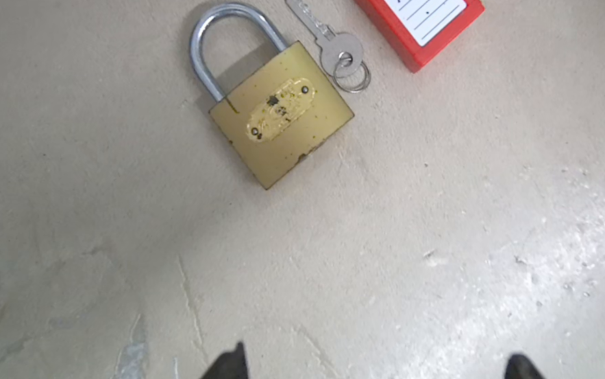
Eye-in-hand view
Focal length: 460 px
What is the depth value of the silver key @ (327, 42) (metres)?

0.205 m.

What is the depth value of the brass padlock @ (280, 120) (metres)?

0.192 m.

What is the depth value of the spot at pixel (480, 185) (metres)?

0.207 m.

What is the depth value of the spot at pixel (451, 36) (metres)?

0.184 m.

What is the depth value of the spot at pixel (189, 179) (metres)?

0.212 m.

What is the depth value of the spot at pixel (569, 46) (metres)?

0.201 m.

